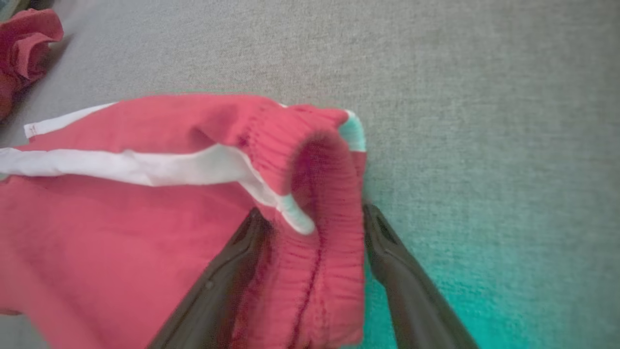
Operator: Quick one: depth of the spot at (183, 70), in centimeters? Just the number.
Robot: 15.8
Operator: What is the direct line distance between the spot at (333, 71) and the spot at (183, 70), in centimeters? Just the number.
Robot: 10.7
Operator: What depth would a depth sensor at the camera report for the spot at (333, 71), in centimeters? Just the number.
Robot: 11.6
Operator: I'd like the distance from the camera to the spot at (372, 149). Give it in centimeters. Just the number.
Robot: 10.1
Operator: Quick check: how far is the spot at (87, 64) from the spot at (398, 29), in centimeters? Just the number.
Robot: 28.1
